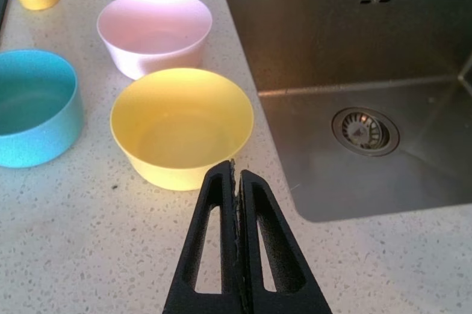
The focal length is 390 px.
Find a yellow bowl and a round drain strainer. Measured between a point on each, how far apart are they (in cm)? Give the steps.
Yellow bowl: pixel (181, 115), depth ≈ 37.9 cm
Round drain strainer: pixel (365, 132), depth ≈ 67.8 cm
Gap across the image ≈ 31.2 cm
Depth gap = 67.8 − 37.9 = 29.9 cm
Total distance = √(gap across the image² + depth gap²) = √(31.2² + 29.9²) = 43.2 cm
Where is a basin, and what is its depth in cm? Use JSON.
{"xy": [413, 70], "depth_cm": 73.4}
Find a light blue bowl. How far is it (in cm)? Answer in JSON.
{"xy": [12, 106], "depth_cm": 38.4}
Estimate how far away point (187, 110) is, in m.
0.378
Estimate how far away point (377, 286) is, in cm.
29.1
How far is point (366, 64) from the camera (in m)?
0.708
